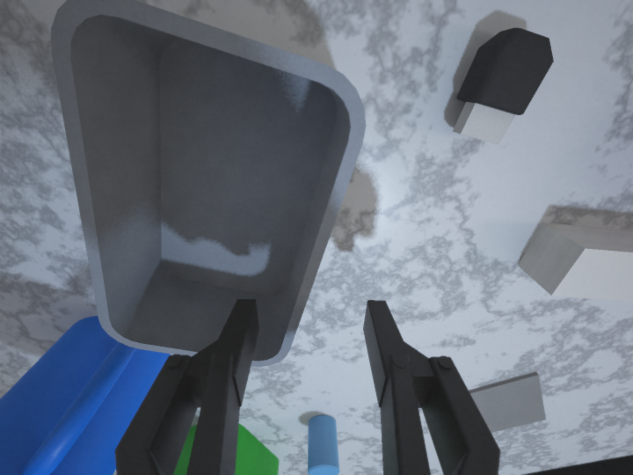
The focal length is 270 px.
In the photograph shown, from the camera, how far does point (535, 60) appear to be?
0.095 metres

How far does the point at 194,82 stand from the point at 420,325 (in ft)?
0.633

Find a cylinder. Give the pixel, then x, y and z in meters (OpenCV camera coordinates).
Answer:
[323, 446], at (0.006, 0.174, 0.224)

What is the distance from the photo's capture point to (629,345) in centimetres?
20.3

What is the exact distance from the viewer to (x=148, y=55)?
97 millimetres

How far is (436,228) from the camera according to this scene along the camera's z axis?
149 millimetres

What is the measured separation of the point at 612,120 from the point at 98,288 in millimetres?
233

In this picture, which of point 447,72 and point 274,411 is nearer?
point 447,72

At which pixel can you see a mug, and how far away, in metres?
(59, 390), 0.138 metres

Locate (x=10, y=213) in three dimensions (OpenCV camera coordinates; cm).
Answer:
(-16.0, -1.3, 14.1)

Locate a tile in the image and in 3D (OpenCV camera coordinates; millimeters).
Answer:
(511, 402), at (171, 145, 236)

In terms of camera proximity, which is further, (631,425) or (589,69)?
(631,425)

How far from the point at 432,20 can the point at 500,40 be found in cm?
2.6

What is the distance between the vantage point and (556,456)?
0.981 ft

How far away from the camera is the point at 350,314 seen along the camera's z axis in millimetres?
182

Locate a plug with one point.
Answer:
(502, 83)

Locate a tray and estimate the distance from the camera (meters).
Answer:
(200,171), 0.128 meters

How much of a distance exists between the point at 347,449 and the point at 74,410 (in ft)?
0.870

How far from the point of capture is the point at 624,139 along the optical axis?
0.127 metres

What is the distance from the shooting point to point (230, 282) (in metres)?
0.163

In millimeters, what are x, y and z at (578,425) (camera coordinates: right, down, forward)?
(258, 185, 264)

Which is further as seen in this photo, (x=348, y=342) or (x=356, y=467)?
(x=356, y=467)
